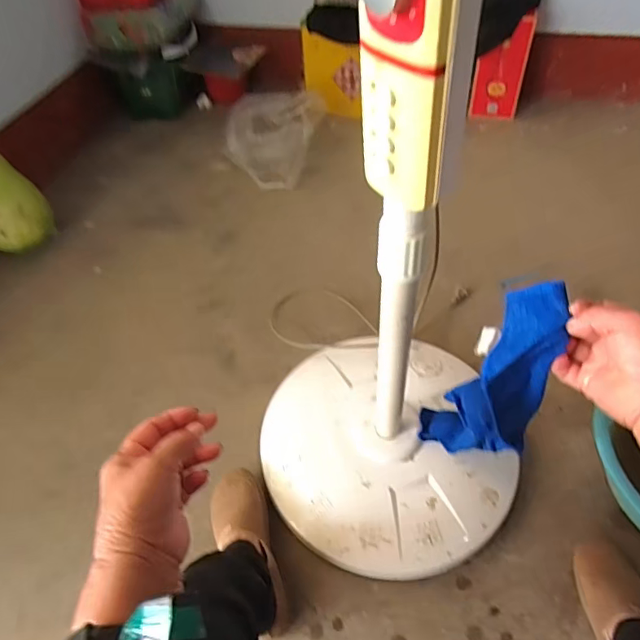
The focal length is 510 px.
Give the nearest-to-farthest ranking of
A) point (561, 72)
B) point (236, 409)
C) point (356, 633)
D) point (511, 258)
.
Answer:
point (356, 633) → point (236, 409) → point (511, 258) → point (561, 72)

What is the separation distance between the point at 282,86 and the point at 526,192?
87.7 cm

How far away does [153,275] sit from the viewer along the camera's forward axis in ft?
3.861

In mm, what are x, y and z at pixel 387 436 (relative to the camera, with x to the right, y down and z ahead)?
(113, 195, 843)

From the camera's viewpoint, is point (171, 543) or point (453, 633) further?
point (453, 633)

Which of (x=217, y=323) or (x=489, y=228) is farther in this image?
(x=489, y=228)

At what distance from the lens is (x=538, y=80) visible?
5.332 ft

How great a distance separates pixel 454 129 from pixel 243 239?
2.862 ft

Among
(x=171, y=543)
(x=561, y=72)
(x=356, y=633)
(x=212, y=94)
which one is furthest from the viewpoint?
(x=212, y=94)

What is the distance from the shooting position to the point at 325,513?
0.785 metres

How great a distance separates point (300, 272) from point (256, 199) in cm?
36.2

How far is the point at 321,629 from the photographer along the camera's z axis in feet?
2.402

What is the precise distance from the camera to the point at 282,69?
1.662 metres

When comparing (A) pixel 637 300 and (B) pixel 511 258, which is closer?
(A) pixel 637 300

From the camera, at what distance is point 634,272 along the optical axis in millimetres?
1146

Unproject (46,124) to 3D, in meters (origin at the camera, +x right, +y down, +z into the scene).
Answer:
(-0.849, -0.607, 1.568)

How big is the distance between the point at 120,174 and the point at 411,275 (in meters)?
1.261

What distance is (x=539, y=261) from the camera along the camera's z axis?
125.2 centimetres

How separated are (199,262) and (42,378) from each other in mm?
415

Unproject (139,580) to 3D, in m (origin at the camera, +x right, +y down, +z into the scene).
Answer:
(-0.116, 0.167, 0.326)

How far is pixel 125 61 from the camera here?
1.551 metres

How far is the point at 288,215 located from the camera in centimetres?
124.4

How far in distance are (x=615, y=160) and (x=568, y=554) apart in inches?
40.83
